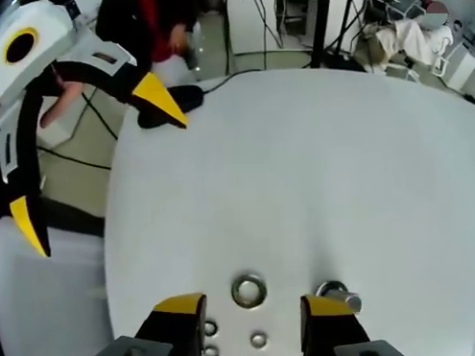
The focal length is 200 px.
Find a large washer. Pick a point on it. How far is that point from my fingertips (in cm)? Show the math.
Where the fingertips would meet: pixel (249, 301), depth: about 12.5 cm
Large washer: pixel (249, 289), depth: about 19.2 cm
Forward = object depth - fingertip depth = 19.2 - 12.5 = 6.7 cm
Right of the fingertips: about 0.2 cm
Down from the fingertips: about 1.9 cm
Straight-line distance = sqrt(forward^2 + right^2 + down^2) = sqrt(6.7^2 + 0.2^2 + 1.9^2) = 7.0 cm
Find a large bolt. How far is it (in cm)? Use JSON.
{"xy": [338, 294], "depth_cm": 14.6}
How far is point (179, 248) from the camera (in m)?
0.212
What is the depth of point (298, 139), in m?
0.241
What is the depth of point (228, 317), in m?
0.185
